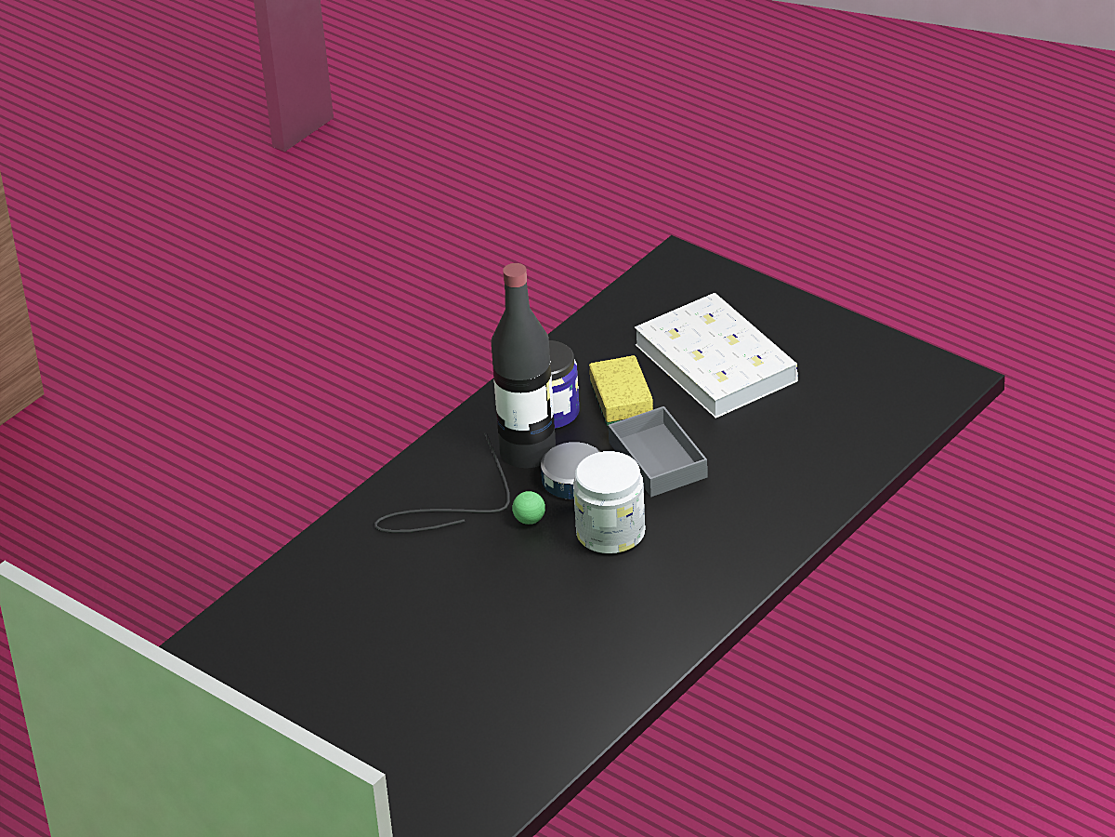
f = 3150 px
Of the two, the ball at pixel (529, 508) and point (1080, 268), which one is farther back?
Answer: I'd go with point (1080, 268).
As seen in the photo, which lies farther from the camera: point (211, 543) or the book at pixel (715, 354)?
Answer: Point (211, 543), it's more distant.
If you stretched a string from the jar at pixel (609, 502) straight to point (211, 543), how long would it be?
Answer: My estimate is 5.5ft.
